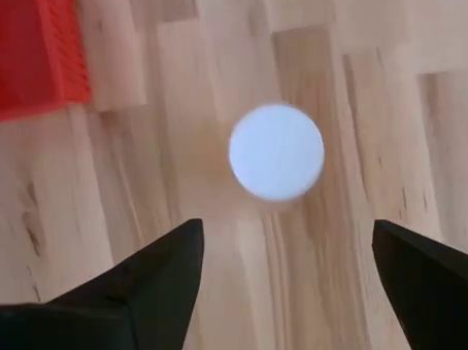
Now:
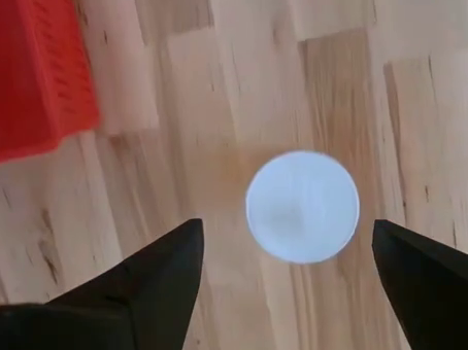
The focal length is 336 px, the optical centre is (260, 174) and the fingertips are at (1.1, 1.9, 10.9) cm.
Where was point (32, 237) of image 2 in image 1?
[15, 209]
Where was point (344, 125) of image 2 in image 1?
[310, 104]
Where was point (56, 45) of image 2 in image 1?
[57, 21]
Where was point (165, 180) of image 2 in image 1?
[151, 153]
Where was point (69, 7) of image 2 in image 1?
out of view
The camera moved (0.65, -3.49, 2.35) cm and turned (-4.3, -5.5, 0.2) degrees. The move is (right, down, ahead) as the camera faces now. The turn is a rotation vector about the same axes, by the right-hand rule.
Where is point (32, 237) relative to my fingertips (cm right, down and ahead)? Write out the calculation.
Match in image 1: (15, 209)
Lens distortion: small
Corrected for the turn = (15, 209) rotated by (4.3, 5.5, -0.2) degrees = (62, 183)
Parallax in y = 183 - 237 = -54 px
Pixels from centre = 183 - 174 = 9 px
Depth = (focal length × move down - pixels from centre × move ahead) / parallax = (336 × (-3.49) - 9 × 2.35) / (-54) = (-1172.64 - 21.15) / (-54) = -1193.79 / (-54) = 22.1 cm
Right of the camera ≈ -15.2 cm
Down from the camera ≈ 4.1 cm
Offset = (right, down, depth) - fingertips = (-15.2, 4.1, 22.1) - (1.1, 1.9, 10.9) = (-16.3, 2.2, 11.2) cm
Between the fingers? no
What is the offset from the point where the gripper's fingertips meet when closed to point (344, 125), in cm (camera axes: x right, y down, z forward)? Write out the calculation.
Match in image 1: (310, 104)
Lens distortion: small
Corrected for the turn = (310, 104) rotated by (4.3, 5.5, -0.2) degrees = (345, 75)
Parallax in y = 75 - 125 = -50 px
Pixels from centre = 75 - 174 = -99 px
Depth = (focal length × move down - pixels from centre × move ahead) / parallax = (336 × (-3.49) - (-99) × 2.35) / (-50) = (-1172.64 - (-232.65)) / (-50) = -939.99 / (-50) = 18.8 cm
Right of the camera = (x - centre x) × depth / focal length = (344 - 260) × 18.8 / 336 = 4.7 cm
Down from the camera = (y - centre y) × depth / focal length = (125 - 174) × 18.8 / 336 = -2.7 cm
Offset = (right, down, depth) - fingertips = (4.7, -2.7, 18.8) - (1.1, 1.9, 10.9) = (3.6, -4.6, 7.9) cm
Between the fingers? no
